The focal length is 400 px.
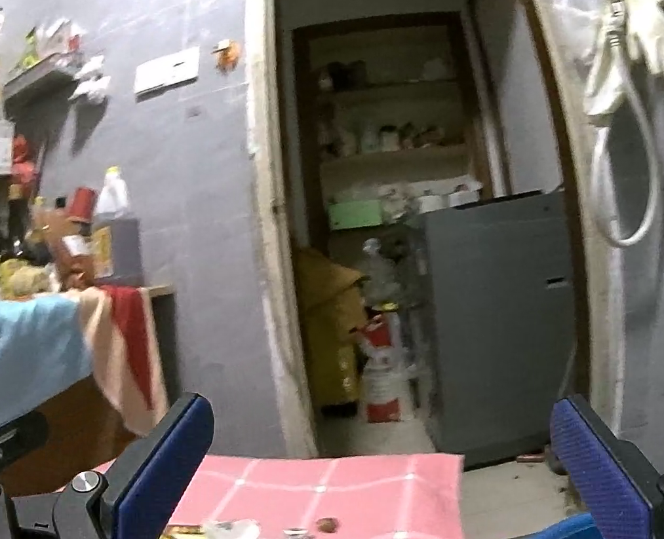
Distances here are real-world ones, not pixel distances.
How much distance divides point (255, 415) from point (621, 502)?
2.803ft

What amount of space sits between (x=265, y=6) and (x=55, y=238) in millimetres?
698

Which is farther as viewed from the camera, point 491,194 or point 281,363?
point 491,194

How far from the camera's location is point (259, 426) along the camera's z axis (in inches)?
32.84

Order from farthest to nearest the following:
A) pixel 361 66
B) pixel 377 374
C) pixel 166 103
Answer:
pixel 361 66 → pixel 377 374 → pixel 166 103

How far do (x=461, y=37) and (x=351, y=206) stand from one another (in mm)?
1164

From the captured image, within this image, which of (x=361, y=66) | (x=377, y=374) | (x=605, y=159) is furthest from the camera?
(x=361, y=66)

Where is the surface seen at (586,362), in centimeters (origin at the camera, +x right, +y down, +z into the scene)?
(60.5, 22.4, 80.5)

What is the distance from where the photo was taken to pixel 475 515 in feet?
3.05

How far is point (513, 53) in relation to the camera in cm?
138.1

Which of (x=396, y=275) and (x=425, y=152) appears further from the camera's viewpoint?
(x=425, y=152)

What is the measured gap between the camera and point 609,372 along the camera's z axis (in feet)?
2.40

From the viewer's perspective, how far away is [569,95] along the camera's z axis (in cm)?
73.7

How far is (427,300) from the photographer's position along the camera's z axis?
1224mm

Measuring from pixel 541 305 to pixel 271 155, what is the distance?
0.88 metres

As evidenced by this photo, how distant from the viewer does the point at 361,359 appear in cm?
177.2

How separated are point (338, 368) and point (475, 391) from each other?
0.75 metres

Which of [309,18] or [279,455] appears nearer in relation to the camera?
[279,455]

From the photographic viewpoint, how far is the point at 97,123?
85.6 cm

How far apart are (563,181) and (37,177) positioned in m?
1.39

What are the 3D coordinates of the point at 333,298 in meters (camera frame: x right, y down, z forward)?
(0.008, 0.124, 1.736)

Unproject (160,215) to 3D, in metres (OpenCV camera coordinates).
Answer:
(-0.386, -0.120, 0.839)

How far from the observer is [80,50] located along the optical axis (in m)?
0.85
